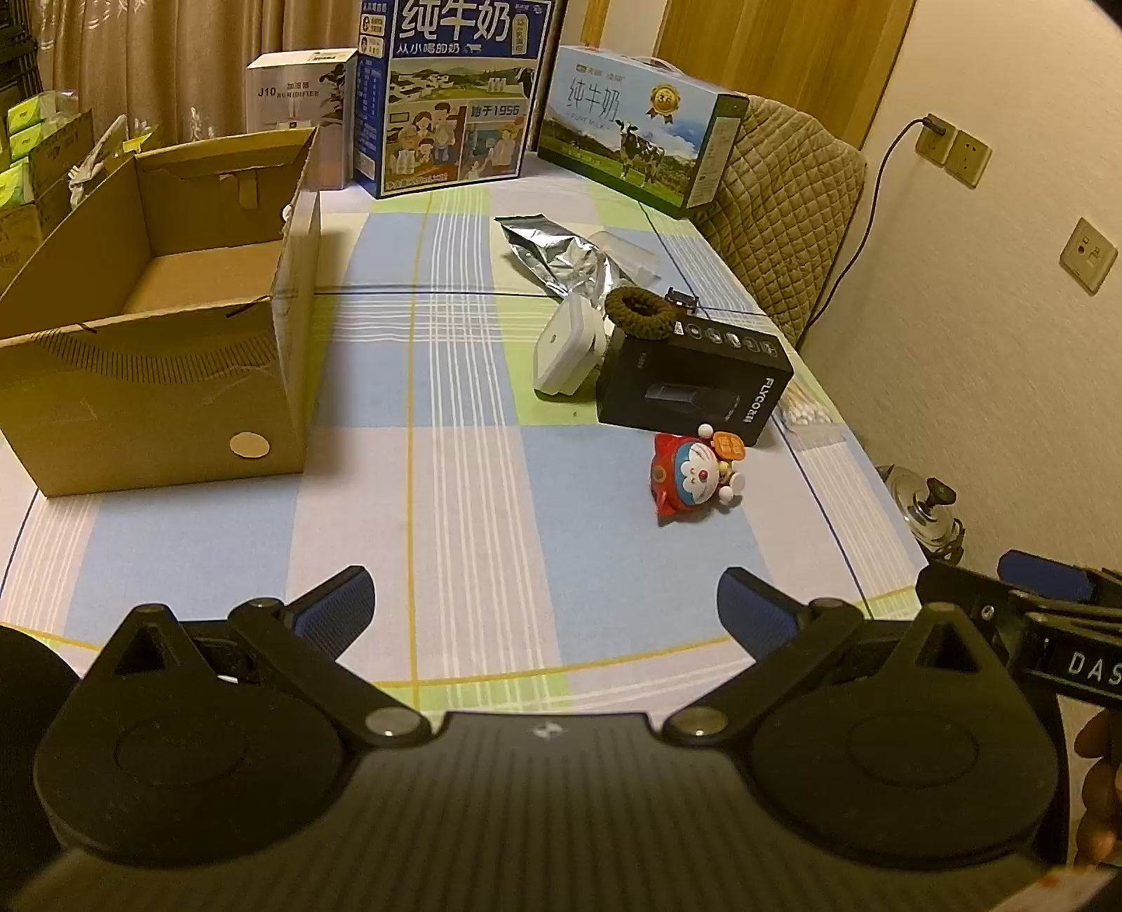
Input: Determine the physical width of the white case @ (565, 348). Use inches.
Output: 3.0
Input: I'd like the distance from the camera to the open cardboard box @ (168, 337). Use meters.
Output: 0.203
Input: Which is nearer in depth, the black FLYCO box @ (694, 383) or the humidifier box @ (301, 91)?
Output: black FLYCO box
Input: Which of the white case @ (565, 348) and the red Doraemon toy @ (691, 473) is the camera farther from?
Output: white case
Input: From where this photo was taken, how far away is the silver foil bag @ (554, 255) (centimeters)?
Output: 48.5
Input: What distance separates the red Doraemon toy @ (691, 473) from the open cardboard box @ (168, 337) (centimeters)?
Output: 30.1
